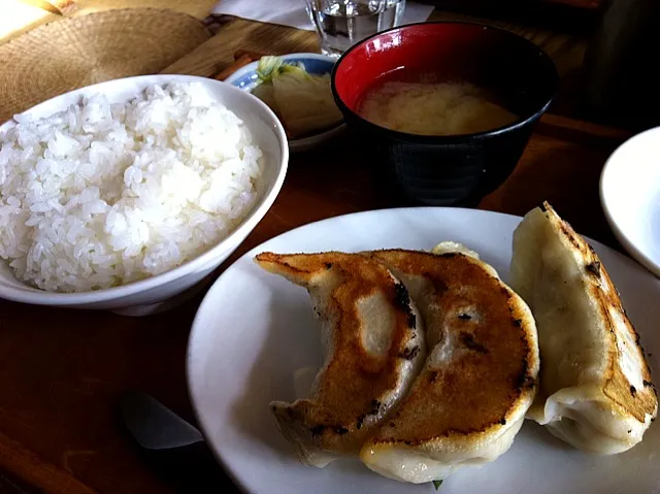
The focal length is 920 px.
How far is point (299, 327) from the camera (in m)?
0.406
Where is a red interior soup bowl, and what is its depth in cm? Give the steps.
Location: (443, 70)
Edges: (342, 111), (551, 99)
Apparent size = sqrt((551 - 342)^2 + (111 - 99)^2) = 209 px
Real size ≈ 10.4 cm
Distance = focal length * real size / apparent size = 920 * 10.4 / 209 = 45.8 cm
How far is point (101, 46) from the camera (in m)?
0.744
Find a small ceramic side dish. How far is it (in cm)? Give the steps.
Location: (311, 67)
Edges: (253, 62), (336, 135)
Apparent size = sqrt((336 - 253)^2 + (135 - 62)^2) = 111 px
Real size ≈ 6.8 cm
Distance = focal length * real size / apparent size = 920 * 6.8 / 111 = 56.4 cm
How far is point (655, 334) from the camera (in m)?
0.382
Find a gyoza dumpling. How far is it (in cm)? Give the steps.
Location: (581, 340)
Edges: (537, 208), (618, 452)
Apparent size = sqrt((618 - 537)^2 + (452 - 208)^2) = 257 px
Real size ≈ 10.0 cm
Distance = focal length * real size / apparent size = 920 * 10.0 / 257 = 35.8 cm
